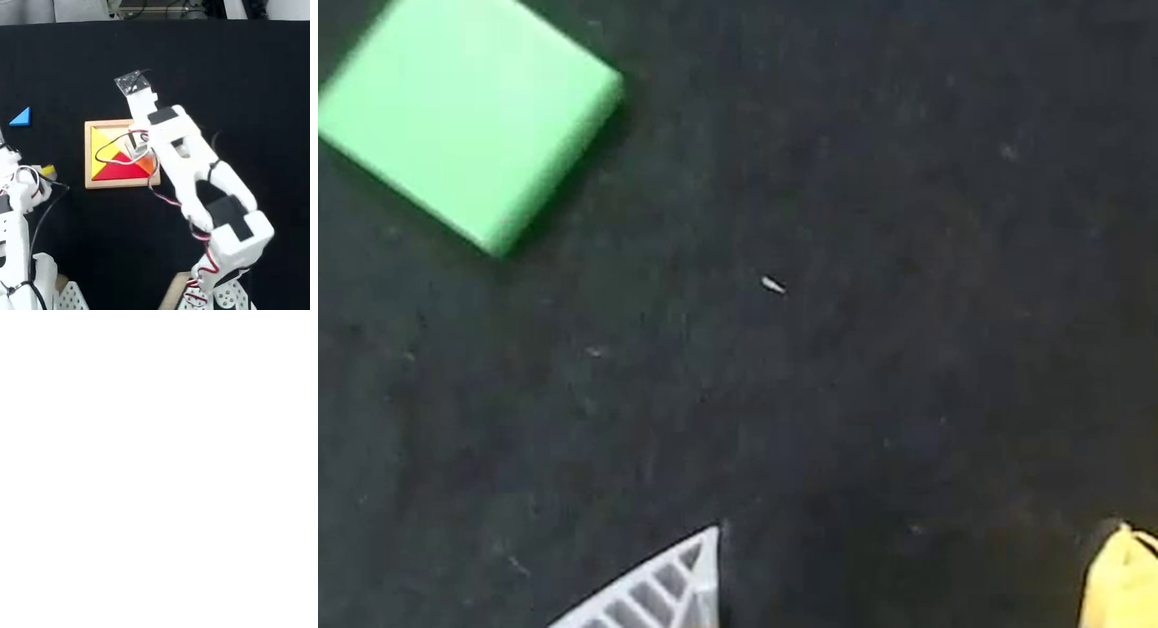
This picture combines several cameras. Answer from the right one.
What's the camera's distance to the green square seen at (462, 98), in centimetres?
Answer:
About 15.5 cm.
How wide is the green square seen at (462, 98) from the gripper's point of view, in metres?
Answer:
About 0.038 m.
